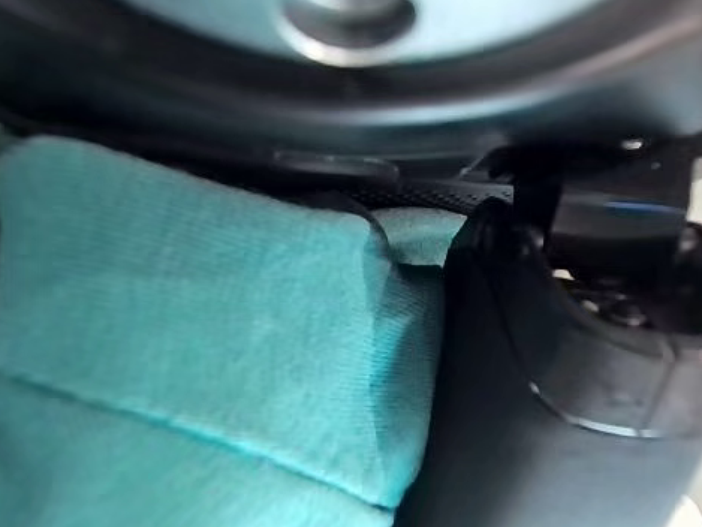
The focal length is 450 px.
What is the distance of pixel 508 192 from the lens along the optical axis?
6.6 centimetres

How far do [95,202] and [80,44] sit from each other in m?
0.017

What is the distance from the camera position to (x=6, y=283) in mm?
54

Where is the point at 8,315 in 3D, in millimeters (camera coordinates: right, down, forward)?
(-40, 6, 53)

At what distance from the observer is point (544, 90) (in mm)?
46

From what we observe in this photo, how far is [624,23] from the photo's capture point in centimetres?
4.0

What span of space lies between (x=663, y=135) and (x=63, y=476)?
0.077 metres

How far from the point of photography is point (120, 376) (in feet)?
0.170

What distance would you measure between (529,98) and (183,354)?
48 millimetres

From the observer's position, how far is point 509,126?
0.051 metres

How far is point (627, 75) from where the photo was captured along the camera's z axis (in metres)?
0.044

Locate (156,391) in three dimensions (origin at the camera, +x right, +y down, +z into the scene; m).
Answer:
(-0.023, 0.015, 0.052)

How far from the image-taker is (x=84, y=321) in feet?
0.173

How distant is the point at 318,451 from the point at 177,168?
0.045 m

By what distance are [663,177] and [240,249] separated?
5.1cm

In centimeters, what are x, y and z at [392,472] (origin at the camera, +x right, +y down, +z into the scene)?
(0.6, 2.9, 5.9)

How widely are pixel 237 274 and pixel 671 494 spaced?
0.061m

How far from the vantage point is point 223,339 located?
0.055m
